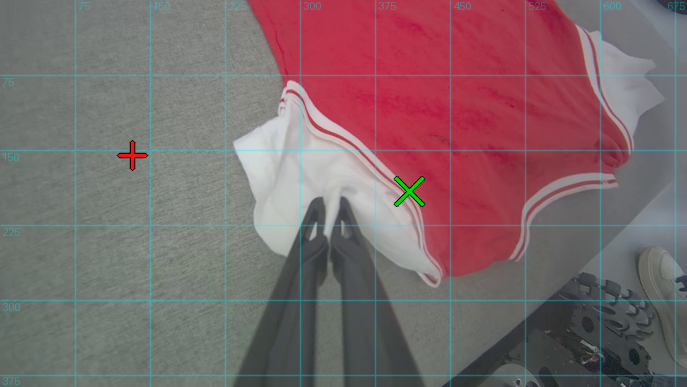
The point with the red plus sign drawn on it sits 157 millimetres from the camera.
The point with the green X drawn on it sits 183 millimetres from the camera.
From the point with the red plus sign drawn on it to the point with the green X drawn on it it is 178 millimetres.
